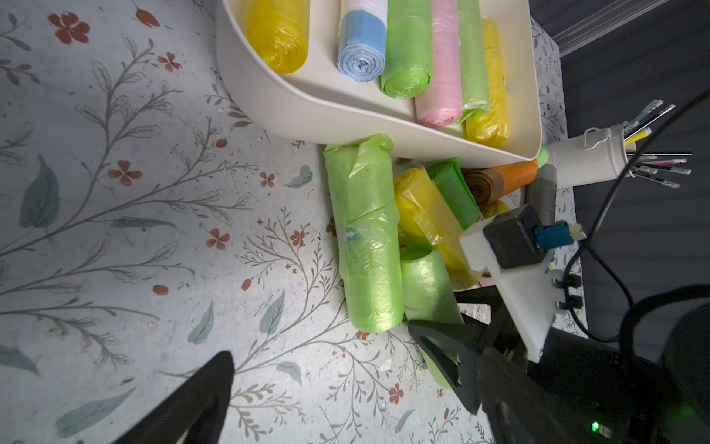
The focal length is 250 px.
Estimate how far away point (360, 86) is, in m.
0.251
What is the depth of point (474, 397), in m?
0.186
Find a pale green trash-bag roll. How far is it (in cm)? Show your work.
Location: (358, 165)
Edge pixels: (337, 238), (397, 231)
Span in pixels = √((397 − 337)² + (238 − 231)²) = 60 px
Real span ≈ 4.9 cm
Distance = focal length × real span ÷ span in pixels = 250 × 4.9 ÷ 60 = 20.4 cm
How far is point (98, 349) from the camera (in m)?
0.136
